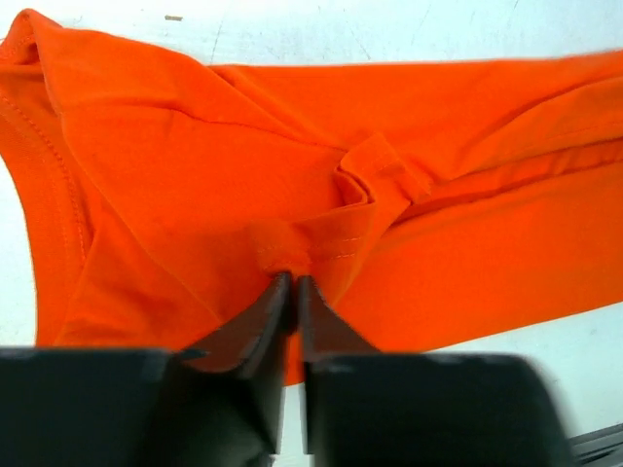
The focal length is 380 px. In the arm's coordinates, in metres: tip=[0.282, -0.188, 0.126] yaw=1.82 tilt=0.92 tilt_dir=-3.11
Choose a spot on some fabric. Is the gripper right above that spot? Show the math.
Fabric: pixel (446, 195)
Spot straight below the gripper: (264, 266)
Gap right in the picture: about 0.135 m
Gap up in the picture: about 0.050 m
Picture right, in the arm's axes = (cos(yaw), sin(yaw)) = (cos(1.82), sin(1.82)) = (-0.247, 0.969)
Picture up, in the arm's axes = (-sin(yaw), cos(yaw)) = (-0.969, -0.247)
Move = gap right * picture right + gap up * picture up = 0.135 * (-0.247, 0.969) + 0.050 * (-0.969, -0.247) = (-0.082, 0.118) m
New position = tip + move = (0.282, -0.188) + (-0.082, 0.118) = (0.200, -0.070) m
Distance to move = sqrt((-0.082)^2 + 0.118^2) = 0.144 m
Lined up (within 0.02 m)? 0.144 >= 0.02, so no
